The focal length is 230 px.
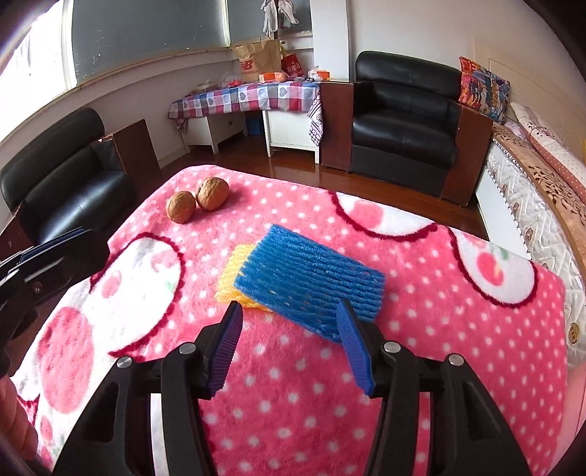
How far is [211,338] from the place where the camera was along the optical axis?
85 millimetres

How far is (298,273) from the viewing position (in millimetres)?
138

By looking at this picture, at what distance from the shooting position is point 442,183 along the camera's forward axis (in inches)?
38.25

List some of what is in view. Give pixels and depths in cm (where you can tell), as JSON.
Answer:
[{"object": "table", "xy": [457, 315], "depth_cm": 13.0}, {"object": "blue foam net", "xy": [311, 282]}, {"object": "yellow foam net", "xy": [233, 275]}]

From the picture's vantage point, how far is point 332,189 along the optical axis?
1.160 meters

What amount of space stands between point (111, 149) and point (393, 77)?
5.533 ft

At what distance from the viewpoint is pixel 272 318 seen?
0.477 feet

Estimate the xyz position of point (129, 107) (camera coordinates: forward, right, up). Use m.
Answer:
(1.091, -1.192, 1.043)

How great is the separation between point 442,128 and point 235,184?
50.93 inches

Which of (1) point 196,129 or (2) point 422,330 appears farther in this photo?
(1) point 196,129

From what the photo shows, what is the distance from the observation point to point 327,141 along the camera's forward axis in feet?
3.817

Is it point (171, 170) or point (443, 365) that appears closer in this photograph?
point (443, 365)

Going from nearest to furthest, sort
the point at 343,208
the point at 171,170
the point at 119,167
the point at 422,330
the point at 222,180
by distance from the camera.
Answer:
1. the point at 422,330
2. the point at 343,208
3. the point at 222,180
4. the point at 119,167
5. the point at 171,170

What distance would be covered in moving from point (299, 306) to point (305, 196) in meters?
0.128

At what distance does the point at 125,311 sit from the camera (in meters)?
0.149

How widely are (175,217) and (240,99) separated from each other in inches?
54.20

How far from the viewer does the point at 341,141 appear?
3.664 feet

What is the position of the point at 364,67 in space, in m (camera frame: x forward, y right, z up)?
(1.134, 0.512, 1.261)
